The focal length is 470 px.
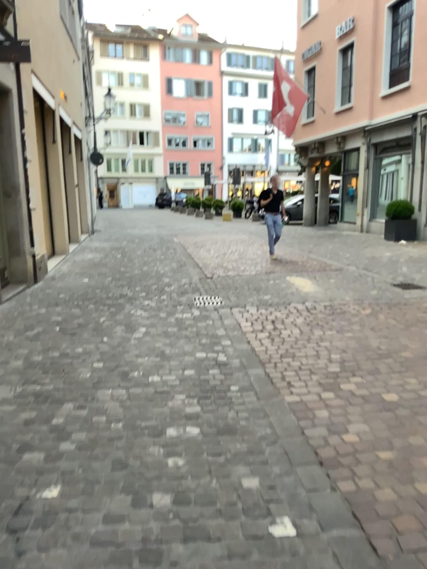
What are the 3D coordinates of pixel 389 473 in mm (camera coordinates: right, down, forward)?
(847, 937, 2252)

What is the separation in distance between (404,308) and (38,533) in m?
4.12

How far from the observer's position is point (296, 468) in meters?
2.32

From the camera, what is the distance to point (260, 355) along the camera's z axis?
394 cm

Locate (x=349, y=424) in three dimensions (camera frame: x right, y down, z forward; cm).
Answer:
(80, 85, 274)

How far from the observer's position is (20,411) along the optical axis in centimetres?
292

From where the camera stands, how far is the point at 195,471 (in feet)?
7.53

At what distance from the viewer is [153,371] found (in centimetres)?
360

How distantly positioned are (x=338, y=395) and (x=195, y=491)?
1.36 metres

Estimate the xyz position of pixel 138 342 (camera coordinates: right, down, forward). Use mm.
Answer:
(-659, 565, 4141)

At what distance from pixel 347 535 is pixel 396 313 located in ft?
10.7

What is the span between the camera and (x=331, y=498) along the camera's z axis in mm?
2105

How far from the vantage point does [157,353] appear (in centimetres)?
394

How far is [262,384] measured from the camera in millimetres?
3375

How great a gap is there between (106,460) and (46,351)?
5.82 ft

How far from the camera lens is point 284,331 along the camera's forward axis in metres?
4.42

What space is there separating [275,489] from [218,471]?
0.30 metres

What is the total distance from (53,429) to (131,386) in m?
0.72
